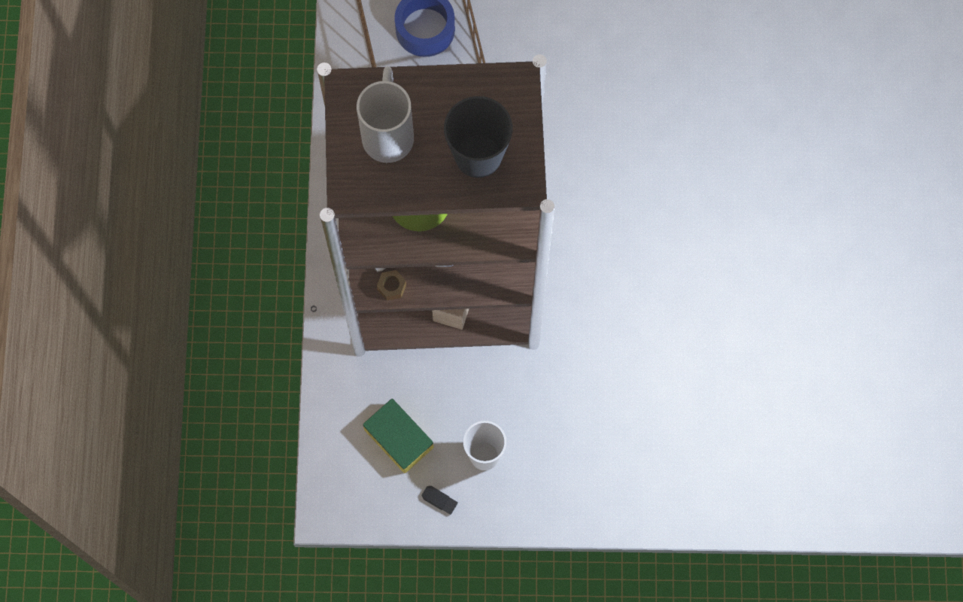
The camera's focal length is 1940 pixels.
<question>which is nearer, the plug at column 439, row 500 or the cup at column 478, row 135</question>
<answer>The cup.</answer>
<question>Find the distance between the nut at column 391, row 276 and the plug at column 439, row 500.</question>
<answer>About 0.39 meters.</answer>
<question>What's the camera's distance to point column 369, row 110?</question>
<answer>About 2.48 meters.</answer>
<question>Is the gap between the camera and point column 379, row 213 smaller than 1 meter? (yes/no)</question>
<answer>No.</answer>
<question>Not the pixel distance, the real one: how far is the cup at column 478, row 135 from point column 402, row 22?</question>
<answer>About 0.80 meters.</answer>
<question>From this vantage point, how far off is the nut at column 391, row 276?</question>
<answer>About 2.91 meters.</answer>
<question>How far back from the lens is point column 354, row 363?</question>
<answer>About 3.14 meters.</answer>
